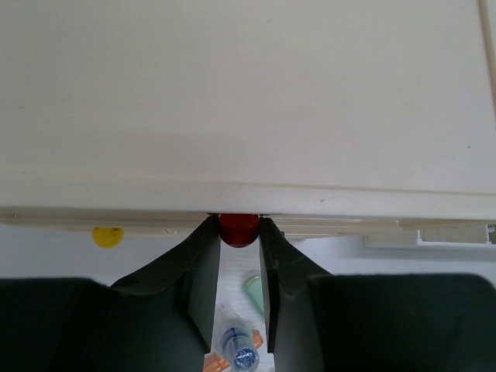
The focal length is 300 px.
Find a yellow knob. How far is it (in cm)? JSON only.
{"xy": [105, 236], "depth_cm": 19.6}
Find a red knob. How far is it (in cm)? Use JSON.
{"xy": [238, 228], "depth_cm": 13.2}
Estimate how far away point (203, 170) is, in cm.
9.9
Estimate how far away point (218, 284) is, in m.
0.323
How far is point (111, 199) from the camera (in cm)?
9.1
